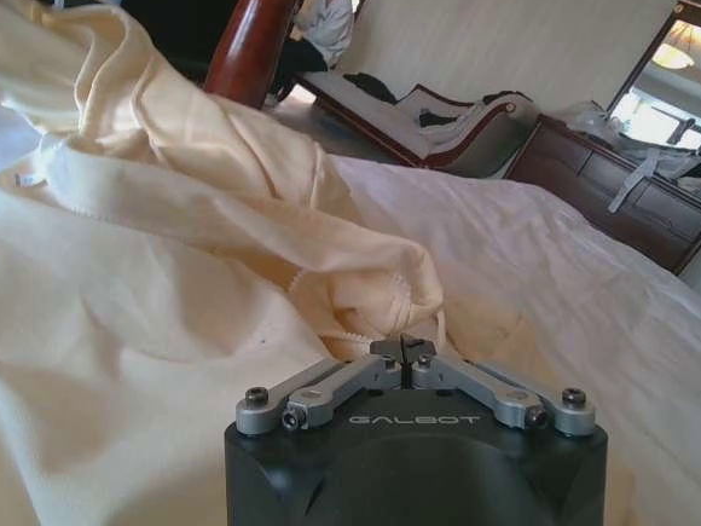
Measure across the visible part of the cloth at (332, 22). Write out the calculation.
Physical span ~ 40.5 cm
Opposite edges: (309, 42), (351, 7)
Span in the image = sqrt((351 - 309)**2 + (42 - 7)**2) = 55 px
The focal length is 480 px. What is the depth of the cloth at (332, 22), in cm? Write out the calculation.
Depth = focal length * physical span / span in the image = 480 * 40.5 / 55 = 353.5 cm
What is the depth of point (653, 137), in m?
3.001
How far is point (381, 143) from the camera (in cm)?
335.3
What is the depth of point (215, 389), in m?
0.211
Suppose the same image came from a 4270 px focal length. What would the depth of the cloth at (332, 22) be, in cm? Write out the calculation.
Depth = focal length * physical span / span in the image = 4270 * 40.5 / 55 = 3144.3 cm
